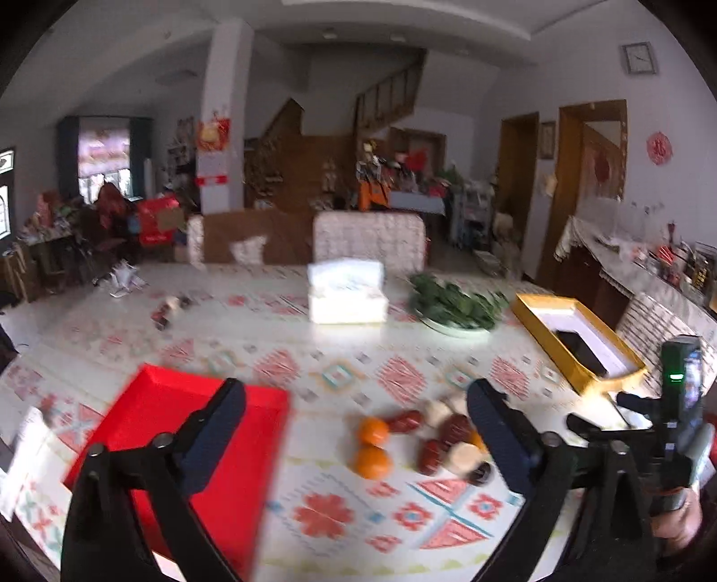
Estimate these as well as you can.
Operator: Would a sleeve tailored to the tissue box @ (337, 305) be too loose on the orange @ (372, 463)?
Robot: Yes.
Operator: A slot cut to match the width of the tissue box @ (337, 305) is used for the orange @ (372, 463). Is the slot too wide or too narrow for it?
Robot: Too wide.
